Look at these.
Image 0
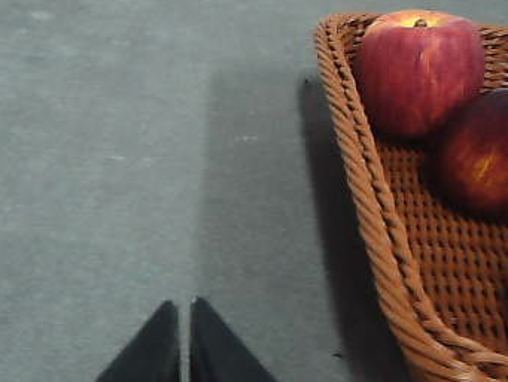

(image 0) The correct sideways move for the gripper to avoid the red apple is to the left.
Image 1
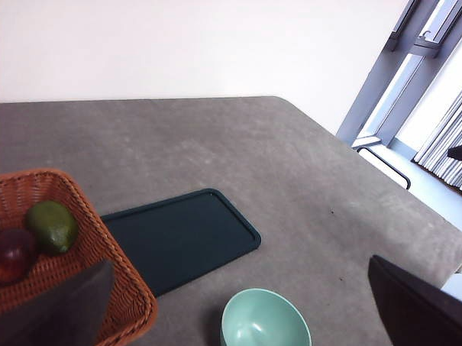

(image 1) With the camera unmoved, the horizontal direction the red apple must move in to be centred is right.
